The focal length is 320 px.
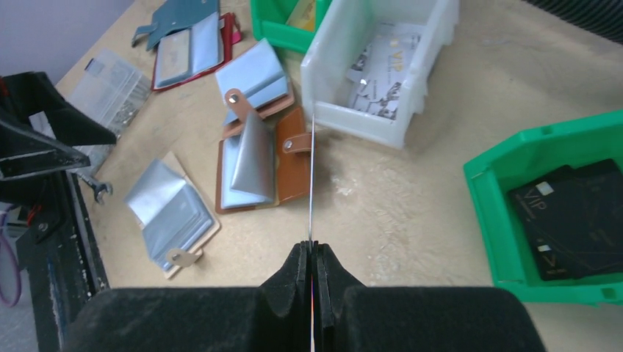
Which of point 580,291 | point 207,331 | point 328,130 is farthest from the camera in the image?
point 328,130

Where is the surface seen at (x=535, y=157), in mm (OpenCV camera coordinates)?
(182, -19, 263)

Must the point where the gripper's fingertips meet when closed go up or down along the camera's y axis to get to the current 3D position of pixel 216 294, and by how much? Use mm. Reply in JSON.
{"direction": "up", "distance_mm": 24}

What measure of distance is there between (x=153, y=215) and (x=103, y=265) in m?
0.13

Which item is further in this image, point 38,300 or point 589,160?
point 38,300

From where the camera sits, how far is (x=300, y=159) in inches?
13.90

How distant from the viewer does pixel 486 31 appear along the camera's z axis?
353 millimetres

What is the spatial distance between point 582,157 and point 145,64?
0.66 meters

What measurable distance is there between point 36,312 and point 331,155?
1.728ft

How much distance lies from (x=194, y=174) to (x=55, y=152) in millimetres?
159

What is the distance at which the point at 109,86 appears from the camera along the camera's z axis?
543mm

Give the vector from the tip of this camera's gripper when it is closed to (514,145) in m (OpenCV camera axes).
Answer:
(0.154, -0.062, 0.096)

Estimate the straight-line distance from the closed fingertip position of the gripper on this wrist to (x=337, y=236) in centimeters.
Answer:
20.8

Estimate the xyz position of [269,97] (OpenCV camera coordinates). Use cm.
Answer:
(-6.2, -10.8, 42.1)

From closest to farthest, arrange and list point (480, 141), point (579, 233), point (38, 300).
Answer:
point (579, 233) → point (480, 141) → point (38, 300)

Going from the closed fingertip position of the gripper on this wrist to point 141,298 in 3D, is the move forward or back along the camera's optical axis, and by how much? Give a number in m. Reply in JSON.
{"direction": "back", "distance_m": 0.112}

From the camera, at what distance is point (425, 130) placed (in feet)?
1.14

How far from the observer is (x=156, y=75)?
53.7 cm

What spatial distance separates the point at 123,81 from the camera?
1.748 ft

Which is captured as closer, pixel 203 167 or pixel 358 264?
pixel 358 264

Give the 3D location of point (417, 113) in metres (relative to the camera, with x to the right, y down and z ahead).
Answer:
(0.111, -0.073, 0.350)

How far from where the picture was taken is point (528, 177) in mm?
292

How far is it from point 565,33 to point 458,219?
22.1 cm

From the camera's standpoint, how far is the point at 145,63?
586 millimetres

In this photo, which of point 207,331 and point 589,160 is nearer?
point 207,331

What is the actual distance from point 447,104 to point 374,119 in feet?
0.30

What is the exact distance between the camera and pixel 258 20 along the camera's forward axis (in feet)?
1.40
